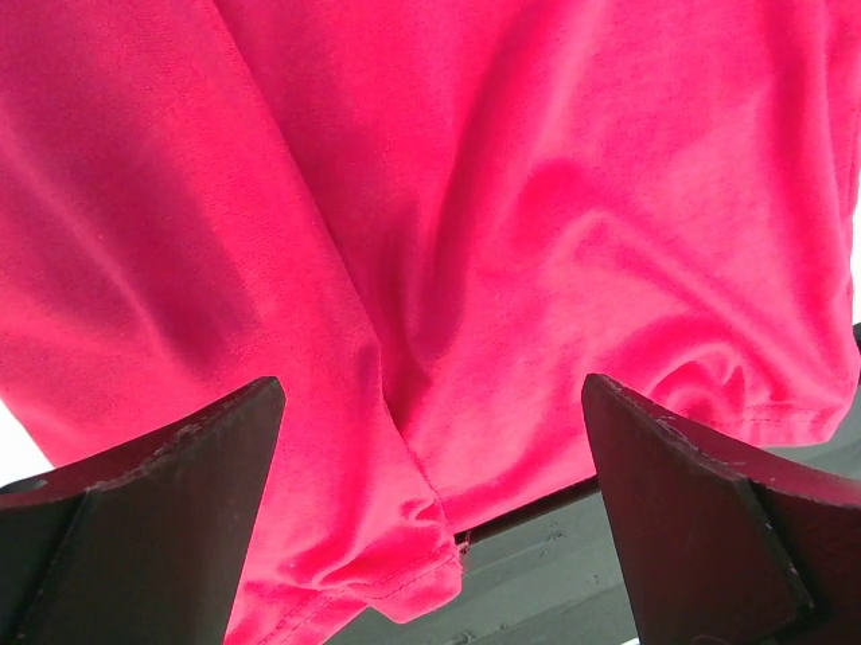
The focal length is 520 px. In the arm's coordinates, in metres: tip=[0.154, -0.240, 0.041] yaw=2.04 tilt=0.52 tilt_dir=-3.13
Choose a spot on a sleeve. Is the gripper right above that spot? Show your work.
Sleeve: pixel (171, 269)
Going straight down, the gripper lands at: (414, 360)
Gap right in the picture ≈ -0.066 m
Gap up in the picture ≈ 0.032 m
Picture right, in the arm's axes = (cos(yaw), sin(yaw)) = (cos(2.04), sin(2.04)) = (-0.452, 0.892)
Picture up, in the arm's axes = (-sin(yaw), cos(yaw)) = (-0.892, -0.452)
Move = gap right × picture right + gap up × picture up = -0.066 × (-0.452, 0.892) + 0.032 × (-0.892, -0.452) = (0.001, -0.073) m
Goal = tip + move = (0.154, -0.240) + (0.001, -0.073) = (0.155, -0.313) m
Length of the move = √(0.001² + (-0.073)²) = 0.073 m
Lined up (within 0.02 m)? 0.073 ≥ 0.02, so no
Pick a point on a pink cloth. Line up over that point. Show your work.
Pink cloth: pixel (425, 211)
Going straight down, the gripper lands at: (414, 360)
Gap right in the picture ≈ 0.005 m
Gap up in the picture ≈ 0.045 m
Picture right, in the arm's axes = (cos(yaw), sin(yaw)) = (cos(2.04), sin(2.04)) = (-0.452, 0.892)
Picture up, in the arm's axes = (-sin(yaw), cos(yaw)) = (-0.892, -0.452)
Move = gap right × picture right + gap up × picture up = 0.005 × (-0.452, 0.892) + 0.045 × (-0.892, -0.452) = (-0.042, -0.016) m
Goal = tip + move = (0.154, -0.240) + (-0.042, -0.016) = (0.112, -0.256) m
Length of the move = √((-0.042)² + (-0.016)²) = 0.045 m
Lined up to begin with (within 0.02 m)? 0.045 ≥ 0.02, so no
